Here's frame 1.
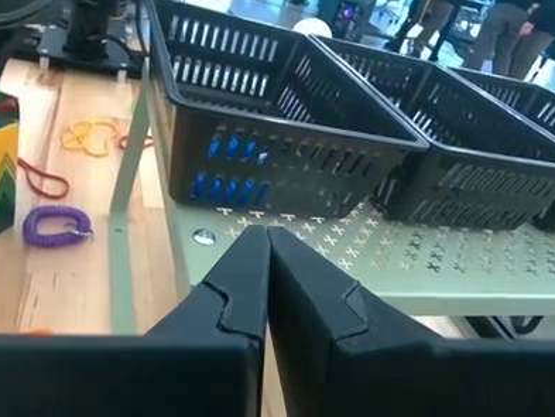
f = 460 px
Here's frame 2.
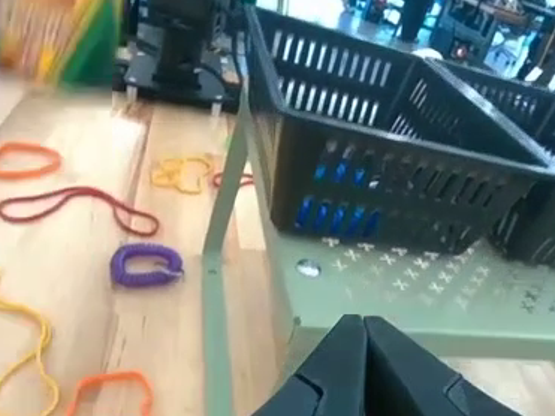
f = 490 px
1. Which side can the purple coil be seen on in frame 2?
left
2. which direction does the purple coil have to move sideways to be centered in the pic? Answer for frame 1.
right
